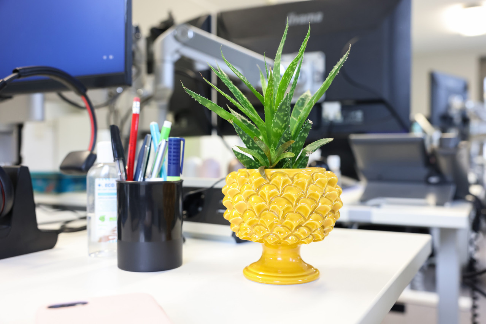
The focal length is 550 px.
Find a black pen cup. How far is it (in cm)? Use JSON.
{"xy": [150, 225], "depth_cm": 60.5}
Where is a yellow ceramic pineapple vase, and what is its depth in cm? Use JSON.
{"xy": [281, 218], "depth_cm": 56.8}
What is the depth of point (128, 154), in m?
0.658
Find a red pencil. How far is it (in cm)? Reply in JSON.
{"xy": [133, 138], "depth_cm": 64.5}
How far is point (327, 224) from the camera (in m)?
0.588
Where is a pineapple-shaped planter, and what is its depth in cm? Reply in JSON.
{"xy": [278, 170], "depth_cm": 57.5}
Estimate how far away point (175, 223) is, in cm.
62.2
